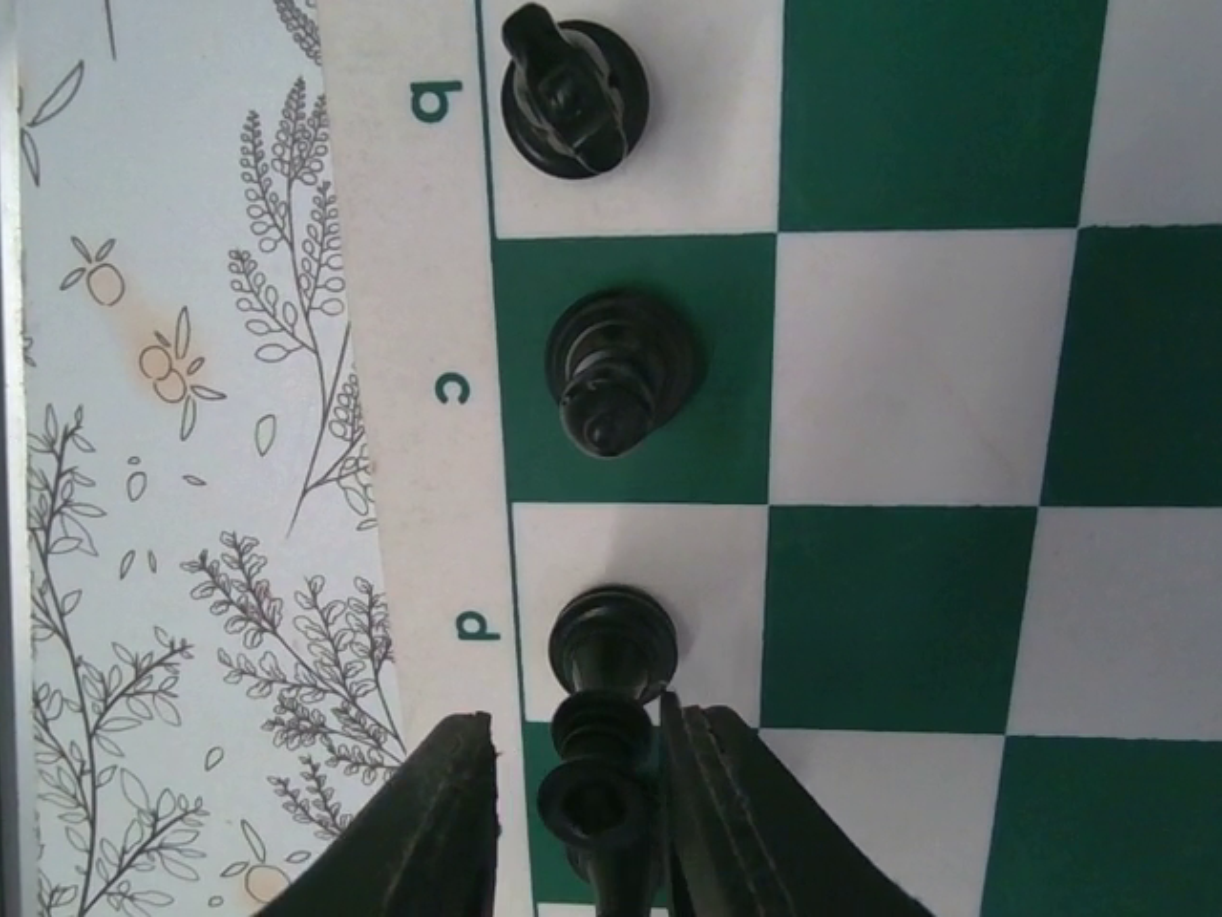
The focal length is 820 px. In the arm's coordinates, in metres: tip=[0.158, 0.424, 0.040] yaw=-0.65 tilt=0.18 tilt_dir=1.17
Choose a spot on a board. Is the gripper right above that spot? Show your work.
Board: pixel (993, 520)
Going straight down, the gripper lands at: (594, 757)
Error right in the picture ≈ 0.055 m
Error up in the picture ≈ 0.020 m
Picture right, in the arm's axes = (cos(yaw), sin(yaw)) = (cos(-0.65), sin(-0.65)) = (0.796, -0.605)
Picture up, in the arm's axes = (-sin(yaw), cos(yaw)) = (0.605, 0.796)
Move = error right * picture right + error up * picture up = 0.055 * (0.796, -0.605) + 0.020 * (0.605, 0.796) = (0.056, -0.017) m
Goal = tip + move = (0.158, 0.424) + (0.056, -0.017) = (0.214, 0.407) m
Distance to move = sqrt(0.056^2 + (-0.017)^2) = 0.059 m
Lined up (within 0.02 m)? 0.059 >= 0.02, so no
